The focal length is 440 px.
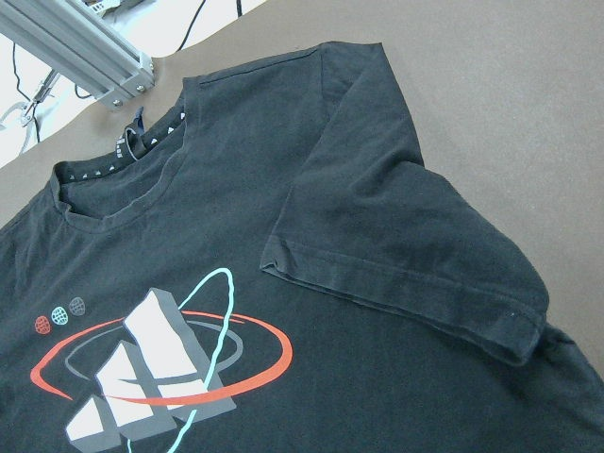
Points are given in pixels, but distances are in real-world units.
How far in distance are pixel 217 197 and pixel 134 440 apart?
0.196 metres

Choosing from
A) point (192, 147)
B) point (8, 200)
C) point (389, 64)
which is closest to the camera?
point (389, 64)

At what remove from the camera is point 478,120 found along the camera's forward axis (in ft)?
0.959

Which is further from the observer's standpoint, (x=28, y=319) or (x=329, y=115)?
(x=28, y=319)

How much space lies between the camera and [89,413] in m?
0.352

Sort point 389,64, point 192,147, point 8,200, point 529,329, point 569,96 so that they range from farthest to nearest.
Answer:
1. point 8,200
2. point 192,147
3. point 389,64
4. point 569,96
5. point 529,329

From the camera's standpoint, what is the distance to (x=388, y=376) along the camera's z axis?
25.9cm

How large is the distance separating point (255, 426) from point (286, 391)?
0.103 ft

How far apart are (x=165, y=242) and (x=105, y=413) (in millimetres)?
144

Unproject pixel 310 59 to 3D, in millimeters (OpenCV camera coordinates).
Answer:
(6, -140, 370)

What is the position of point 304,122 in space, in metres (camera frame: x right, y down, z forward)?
(0.001, -0.083, 0.350)

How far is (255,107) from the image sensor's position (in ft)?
1.259

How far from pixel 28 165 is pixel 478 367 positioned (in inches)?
20.93

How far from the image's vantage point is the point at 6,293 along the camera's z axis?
45.1cm

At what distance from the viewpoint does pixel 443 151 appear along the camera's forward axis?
0.972ft

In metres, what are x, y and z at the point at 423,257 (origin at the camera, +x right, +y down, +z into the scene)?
(0.069, 0.019, 0.252)

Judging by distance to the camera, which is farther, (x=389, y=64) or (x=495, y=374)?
(x=389, y=64)

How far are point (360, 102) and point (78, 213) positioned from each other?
0.308 metres

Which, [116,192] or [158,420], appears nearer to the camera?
[158,420]

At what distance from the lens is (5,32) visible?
37.7 centimetres

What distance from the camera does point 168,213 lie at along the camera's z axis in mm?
385

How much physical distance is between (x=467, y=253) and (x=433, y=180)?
5.2 cm

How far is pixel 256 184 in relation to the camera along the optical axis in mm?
354
